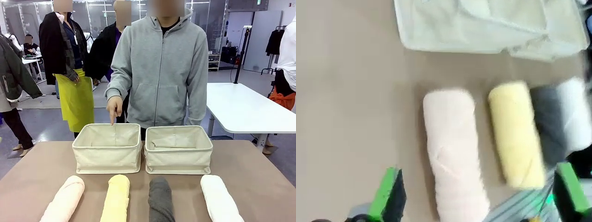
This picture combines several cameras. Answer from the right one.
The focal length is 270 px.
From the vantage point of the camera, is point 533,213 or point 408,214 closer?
point 408,214

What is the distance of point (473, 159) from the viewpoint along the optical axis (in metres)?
0.41

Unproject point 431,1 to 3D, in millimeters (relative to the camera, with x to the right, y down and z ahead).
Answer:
(-20, -153, 365)

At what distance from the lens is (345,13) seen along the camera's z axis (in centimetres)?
36.1

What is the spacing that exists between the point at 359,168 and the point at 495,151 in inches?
11.42

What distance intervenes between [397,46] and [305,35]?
149 mm

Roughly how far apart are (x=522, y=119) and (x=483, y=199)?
0.18m

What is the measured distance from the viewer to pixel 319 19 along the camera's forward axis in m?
0.33

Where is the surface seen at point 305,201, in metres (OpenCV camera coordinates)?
(-0.168, 0.108, 0.287)

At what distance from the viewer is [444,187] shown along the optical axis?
0.39 meters

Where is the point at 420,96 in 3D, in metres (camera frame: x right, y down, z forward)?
(-0.037, -0.024, 0.434)

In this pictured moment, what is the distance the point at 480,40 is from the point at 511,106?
0.14 m

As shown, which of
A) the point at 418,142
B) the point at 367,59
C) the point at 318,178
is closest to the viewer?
the point at 318,178

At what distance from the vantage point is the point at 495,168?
0.53 metres

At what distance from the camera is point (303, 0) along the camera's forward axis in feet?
1.03

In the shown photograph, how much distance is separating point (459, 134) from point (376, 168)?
128mm

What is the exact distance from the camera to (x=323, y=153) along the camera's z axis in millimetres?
315

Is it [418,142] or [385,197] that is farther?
[418,142]

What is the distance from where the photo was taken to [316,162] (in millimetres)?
306

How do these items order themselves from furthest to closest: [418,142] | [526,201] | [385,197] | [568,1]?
[526,201], [568,1], [418,142], [385,197]

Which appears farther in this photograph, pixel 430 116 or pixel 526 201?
pixel 526 201

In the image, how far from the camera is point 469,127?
40.8 cm

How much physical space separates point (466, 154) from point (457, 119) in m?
0.05
